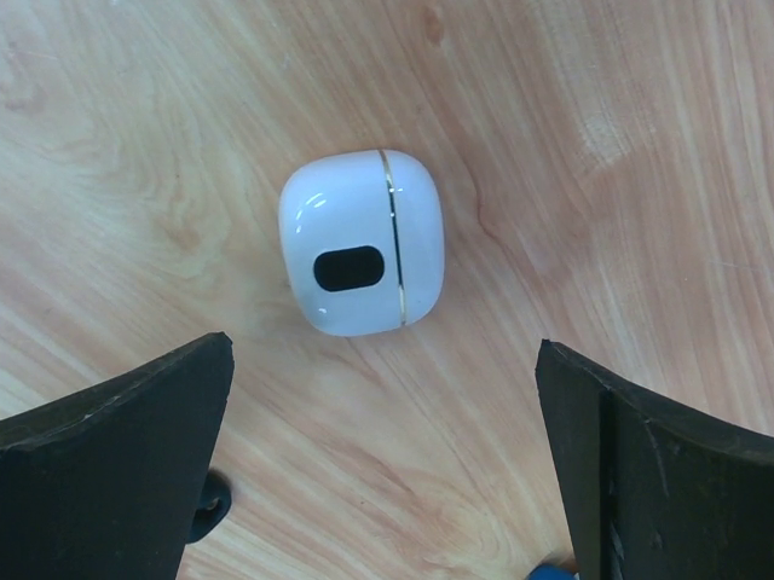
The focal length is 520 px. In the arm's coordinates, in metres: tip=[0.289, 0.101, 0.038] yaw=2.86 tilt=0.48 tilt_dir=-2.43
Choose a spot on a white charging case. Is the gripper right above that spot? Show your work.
White charging case: at (359, 202)
Spot straight below the gripper: (376, 337)
Error right in the image ~ -0.003 m
Error up in the image ~ 0.044 m
Image right, in the arm's axes = (cos(yaw), sin(yaw)) = (cos(2.86), sin(2.86)) = (-0.961, 0.278)
Image up, in the arm's axes = (-sin(yaw), cos(yaw)) = (-0.278, -0.961)
Move = error right * image right + error up * image up = -0.003 * (-0.961, 0.278) + 0.044 * (-0.278, -0.961) = (-0.009, -0.043) m
Target = tip + move = (0.289, 0.101) + (-0.009, -0.043) = (0.280, 0.058) m
Distance to move = sqrt((-0.009)**2 + (-0.043)**2) = 0.044 m
Lined up (within 0.02 m)? 0.044 >= 0.02, so no
